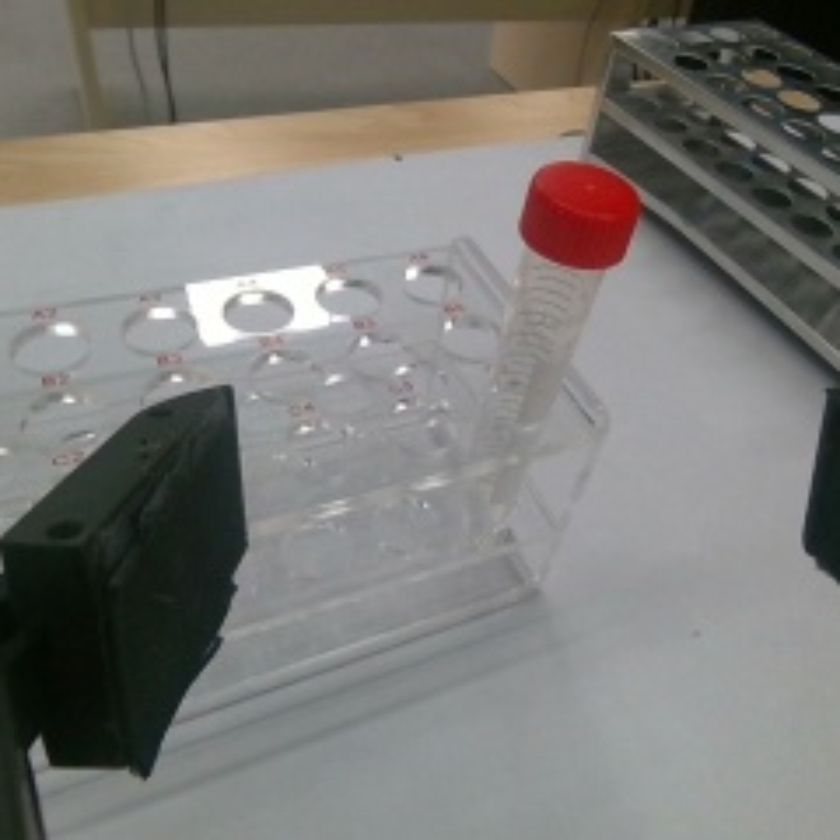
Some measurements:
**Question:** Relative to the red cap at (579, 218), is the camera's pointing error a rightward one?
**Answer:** no

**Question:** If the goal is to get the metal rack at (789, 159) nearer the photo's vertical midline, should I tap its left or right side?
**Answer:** right

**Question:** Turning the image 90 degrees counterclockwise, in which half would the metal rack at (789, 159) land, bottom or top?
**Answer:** top

